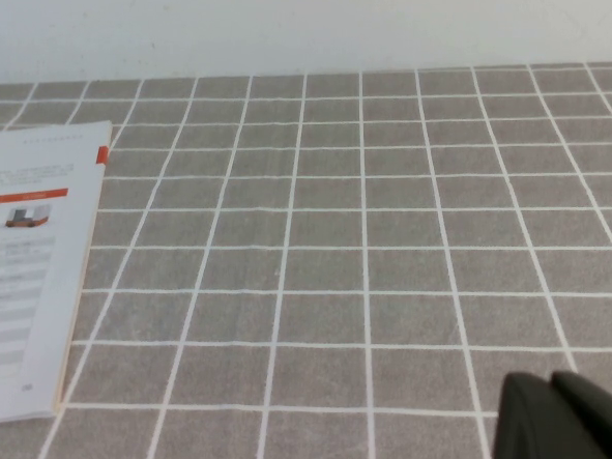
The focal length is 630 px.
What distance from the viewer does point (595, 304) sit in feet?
1.106

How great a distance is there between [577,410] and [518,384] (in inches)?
0.49

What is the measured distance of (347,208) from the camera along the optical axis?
0.412 m

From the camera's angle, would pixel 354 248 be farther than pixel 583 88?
No

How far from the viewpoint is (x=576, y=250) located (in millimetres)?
371

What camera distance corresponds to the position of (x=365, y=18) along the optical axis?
0.533m

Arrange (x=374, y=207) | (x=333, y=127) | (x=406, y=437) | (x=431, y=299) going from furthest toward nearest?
(x=333, y=127) > (x=374, y=207) > (x=431, y=299) > (x=406, y=437)

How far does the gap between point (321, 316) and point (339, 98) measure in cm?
24.7

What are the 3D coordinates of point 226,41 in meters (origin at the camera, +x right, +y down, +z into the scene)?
(-0.069, -0.161, 0.547)

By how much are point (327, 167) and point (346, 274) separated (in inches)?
4.46

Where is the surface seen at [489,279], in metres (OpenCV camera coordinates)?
(0.103, 0.028, 0.355)

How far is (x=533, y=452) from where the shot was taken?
3.48 inches

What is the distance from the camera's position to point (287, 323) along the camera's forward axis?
33.4 centimetres

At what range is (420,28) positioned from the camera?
0.538 m

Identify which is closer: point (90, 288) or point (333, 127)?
point (90, 288)

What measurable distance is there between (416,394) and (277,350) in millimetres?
73

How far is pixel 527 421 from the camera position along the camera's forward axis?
0.096 metres

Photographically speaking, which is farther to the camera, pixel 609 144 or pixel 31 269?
pixel 609 144

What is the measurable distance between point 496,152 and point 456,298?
155 millimetres

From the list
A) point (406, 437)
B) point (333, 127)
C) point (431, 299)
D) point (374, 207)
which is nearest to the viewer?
point (406, 437)

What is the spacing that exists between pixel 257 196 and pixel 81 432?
0.640 ft

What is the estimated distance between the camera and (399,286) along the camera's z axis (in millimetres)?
353

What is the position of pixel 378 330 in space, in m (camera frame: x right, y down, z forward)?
(0.038, 0.053, 0.329)
